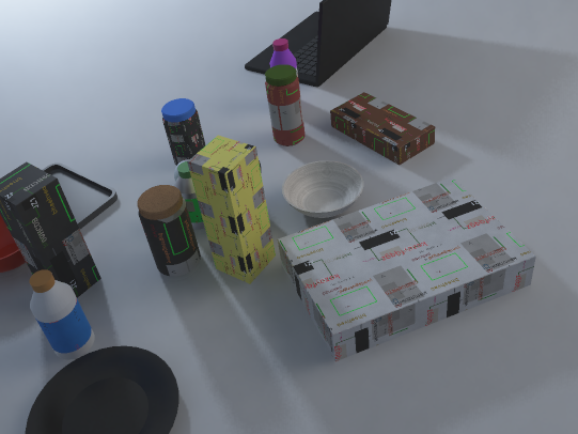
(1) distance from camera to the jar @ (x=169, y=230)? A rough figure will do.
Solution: ~92 centimetres
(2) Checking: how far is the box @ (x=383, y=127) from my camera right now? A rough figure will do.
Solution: ~116 centimetres
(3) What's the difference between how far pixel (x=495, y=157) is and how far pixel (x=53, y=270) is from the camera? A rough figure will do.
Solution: ~20 centimetres
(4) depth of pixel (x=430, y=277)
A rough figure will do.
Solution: ~86 centimetres
